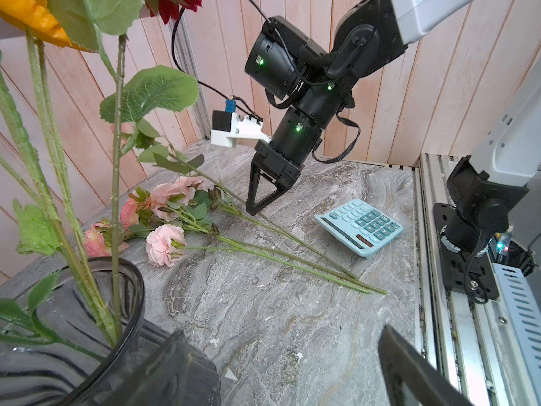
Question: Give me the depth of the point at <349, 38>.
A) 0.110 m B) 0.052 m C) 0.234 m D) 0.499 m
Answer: C) 0.234 m

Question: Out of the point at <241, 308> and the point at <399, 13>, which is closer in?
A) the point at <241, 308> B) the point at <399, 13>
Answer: B) the point at <399, 13>

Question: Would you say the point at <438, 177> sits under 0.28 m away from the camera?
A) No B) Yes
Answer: A) No

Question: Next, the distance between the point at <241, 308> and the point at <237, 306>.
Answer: 0.007 m

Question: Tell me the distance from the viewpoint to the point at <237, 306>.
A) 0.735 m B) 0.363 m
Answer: B) 0.363 m

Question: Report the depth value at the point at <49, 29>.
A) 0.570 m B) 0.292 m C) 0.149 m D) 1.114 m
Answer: C) 0.149 m

